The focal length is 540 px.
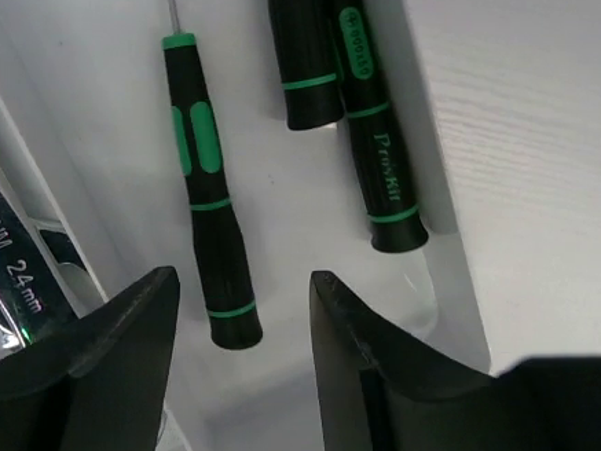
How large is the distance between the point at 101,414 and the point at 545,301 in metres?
0.186

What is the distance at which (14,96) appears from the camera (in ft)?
0.474

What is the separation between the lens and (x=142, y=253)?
6.70 inches

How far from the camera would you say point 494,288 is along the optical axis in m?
0.210

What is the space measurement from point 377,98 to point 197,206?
6.2cm

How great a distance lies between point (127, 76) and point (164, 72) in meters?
0.011

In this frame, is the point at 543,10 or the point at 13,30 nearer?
the point at 13,30

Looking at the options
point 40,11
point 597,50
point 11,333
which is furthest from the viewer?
point 597,50

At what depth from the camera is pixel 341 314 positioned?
108mm

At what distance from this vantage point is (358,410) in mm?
82

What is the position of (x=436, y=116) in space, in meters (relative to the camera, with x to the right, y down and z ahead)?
(0.045, -0.036, 0.181)

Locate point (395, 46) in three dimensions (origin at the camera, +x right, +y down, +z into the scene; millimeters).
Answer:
(27, -51, 154)

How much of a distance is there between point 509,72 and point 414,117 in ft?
0.147

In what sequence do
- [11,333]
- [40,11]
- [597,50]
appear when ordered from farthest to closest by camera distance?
[597,50] → [11,333] → [40,11]

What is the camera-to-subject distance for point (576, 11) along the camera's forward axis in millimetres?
179

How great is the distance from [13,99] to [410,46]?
11.3cm

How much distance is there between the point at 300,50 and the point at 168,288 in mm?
74

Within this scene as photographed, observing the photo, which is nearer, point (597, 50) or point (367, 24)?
point (367, 24)

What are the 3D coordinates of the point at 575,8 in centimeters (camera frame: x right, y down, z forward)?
(8.9, -7.1, 17.9)

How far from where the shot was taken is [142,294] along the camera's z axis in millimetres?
119

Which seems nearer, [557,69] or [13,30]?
[13,30]

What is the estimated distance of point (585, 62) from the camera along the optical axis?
0.186 meters

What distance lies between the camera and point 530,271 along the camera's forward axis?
0.211 metres
